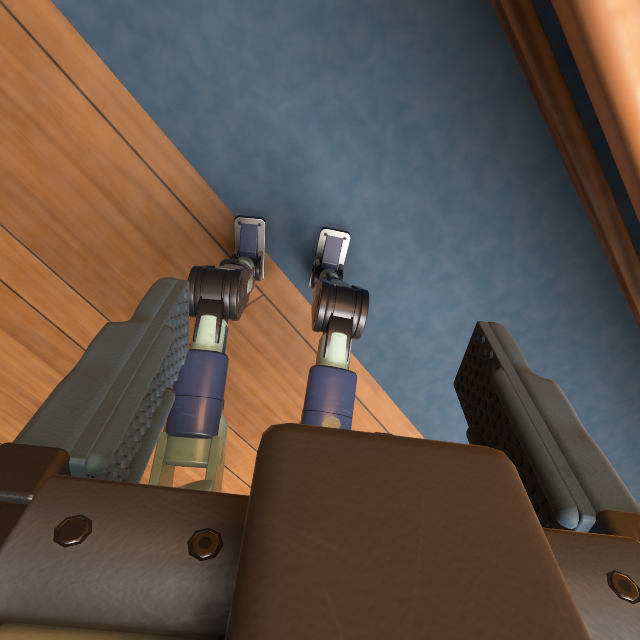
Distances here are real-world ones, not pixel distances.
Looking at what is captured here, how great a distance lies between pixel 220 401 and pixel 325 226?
57.6 centimetres

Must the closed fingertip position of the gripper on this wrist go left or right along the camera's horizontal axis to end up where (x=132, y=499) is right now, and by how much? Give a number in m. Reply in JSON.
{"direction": "left", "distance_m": 0.031}

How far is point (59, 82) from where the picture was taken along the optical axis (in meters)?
0.942

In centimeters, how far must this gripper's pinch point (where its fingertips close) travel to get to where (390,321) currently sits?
107.8

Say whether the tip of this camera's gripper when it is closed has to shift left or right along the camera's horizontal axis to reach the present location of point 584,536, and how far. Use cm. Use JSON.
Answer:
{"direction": "right", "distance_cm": 3.9}

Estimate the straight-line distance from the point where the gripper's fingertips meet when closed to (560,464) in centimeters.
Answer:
8.0

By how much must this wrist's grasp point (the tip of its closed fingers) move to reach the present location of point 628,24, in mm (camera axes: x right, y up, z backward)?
(165, 166, -93)

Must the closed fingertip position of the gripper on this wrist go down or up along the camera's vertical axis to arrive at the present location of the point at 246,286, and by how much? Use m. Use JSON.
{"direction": "up", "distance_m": 0.063}

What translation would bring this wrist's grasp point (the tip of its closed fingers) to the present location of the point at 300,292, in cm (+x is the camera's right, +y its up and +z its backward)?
(-5.3, 7.6, -102.1)

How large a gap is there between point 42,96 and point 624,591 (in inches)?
47.04

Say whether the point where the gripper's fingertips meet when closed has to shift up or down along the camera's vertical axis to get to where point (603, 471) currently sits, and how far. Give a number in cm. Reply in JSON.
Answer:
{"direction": "down", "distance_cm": 2.8}

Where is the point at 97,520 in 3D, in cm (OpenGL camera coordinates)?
(-3.1, -2.8, -6.4)

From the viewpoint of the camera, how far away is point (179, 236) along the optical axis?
1.111m

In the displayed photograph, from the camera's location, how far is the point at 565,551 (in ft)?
0.233

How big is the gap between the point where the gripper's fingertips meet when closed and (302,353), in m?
1.132

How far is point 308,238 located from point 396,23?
0.466 meters

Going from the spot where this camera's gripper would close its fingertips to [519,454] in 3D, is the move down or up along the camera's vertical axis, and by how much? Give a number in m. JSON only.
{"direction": "down", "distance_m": 0.029}

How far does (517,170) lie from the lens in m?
1.015

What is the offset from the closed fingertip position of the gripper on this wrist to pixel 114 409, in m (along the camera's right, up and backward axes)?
(-0.046, -0.013, 0.062)

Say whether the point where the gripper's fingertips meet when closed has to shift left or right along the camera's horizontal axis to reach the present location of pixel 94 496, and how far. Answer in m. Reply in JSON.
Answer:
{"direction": "left", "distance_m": 0.036}
